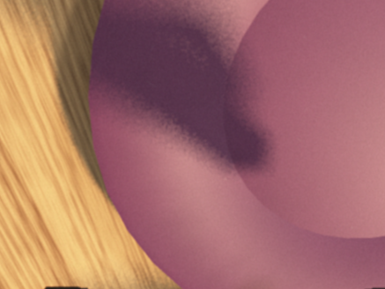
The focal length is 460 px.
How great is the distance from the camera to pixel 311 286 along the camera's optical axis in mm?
165

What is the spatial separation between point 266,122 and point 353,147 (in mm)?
30

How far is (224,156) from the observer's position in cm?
14.9

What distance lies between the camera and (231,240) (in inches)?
6.17

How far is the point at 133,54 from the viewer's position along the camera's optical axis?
125 mm

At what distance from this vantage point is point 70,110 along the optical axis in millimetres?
146

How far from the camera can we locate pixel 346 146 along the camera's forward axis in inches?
5.85

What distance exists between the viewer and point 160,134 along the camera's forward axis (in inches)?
5.42

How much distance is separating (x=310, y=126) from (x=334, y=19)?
1.30 inches

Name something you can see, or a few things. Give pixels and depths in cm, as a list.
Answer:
- plate (297, 121): 14.4 cm

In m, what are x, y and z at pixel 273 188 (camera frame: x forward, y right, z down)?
(0.155, 0.027, 0.015)

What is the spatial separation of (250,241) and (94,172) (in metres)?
0.06

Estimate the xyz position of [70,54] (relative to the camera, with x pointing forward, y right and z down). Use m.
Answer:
(0.138, -0.036, -0.027)

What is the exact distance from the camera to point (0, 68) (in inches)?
5.52
